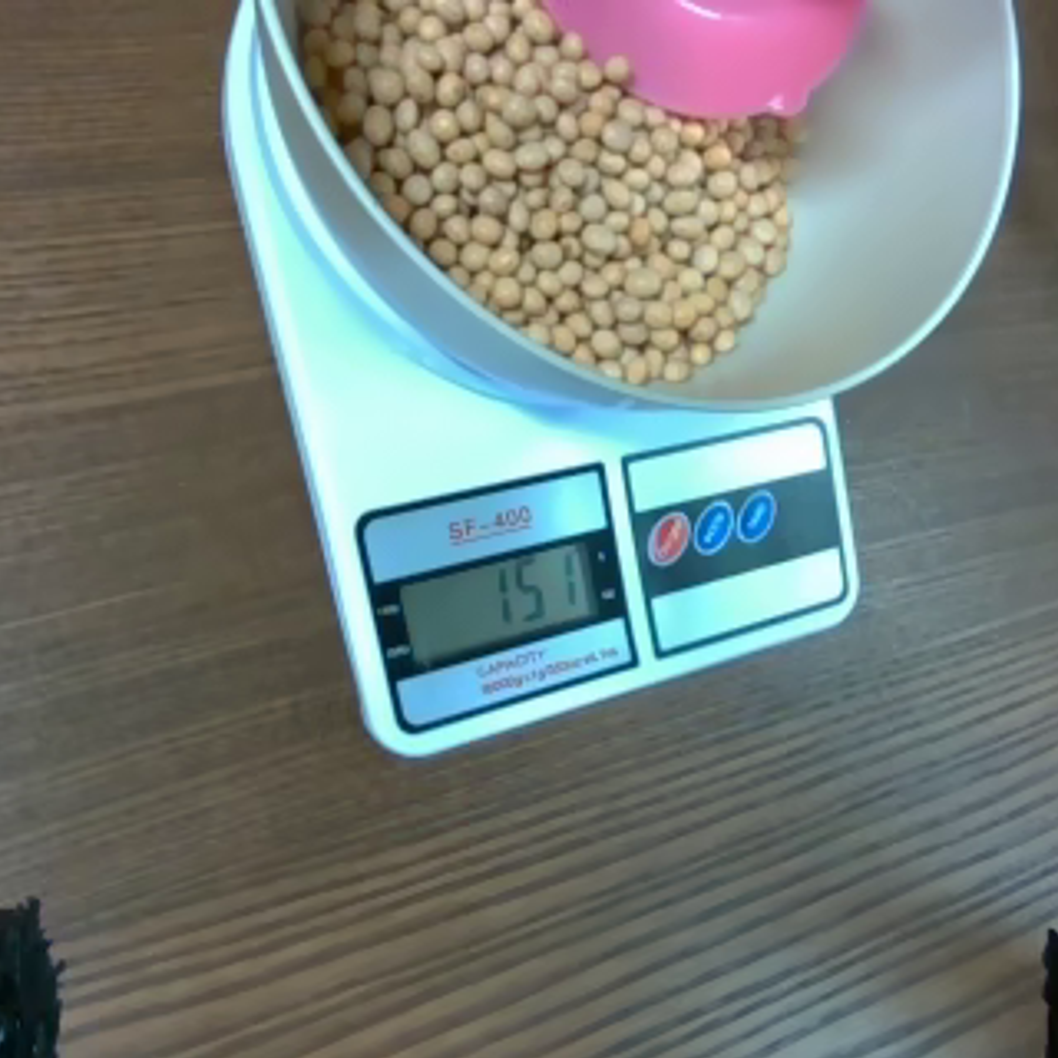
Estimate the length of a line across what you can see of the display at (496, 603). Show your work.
True size ≈ 4.8 cm
Edges: (412, 627), (590, 577)
Apparent size = √((590 − 412)² + (627 − 577)²) = 185 px
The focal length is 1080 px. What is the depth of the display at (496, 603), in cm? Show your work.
Depth = focal length × true size ÷ apparent size = 1080 × 4.8 ÷ 185 = 28.0 cm
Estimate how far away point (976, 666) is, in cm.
35.6
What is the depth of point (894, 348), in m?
0.213
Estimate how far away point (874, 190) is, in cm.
26.0
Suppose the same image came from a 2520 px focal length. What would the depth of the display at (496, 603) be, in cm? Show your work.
Depth = focal length × true size ÷ apparent size = 2520 × 4.8 ÷ 185 = 65.4 cm
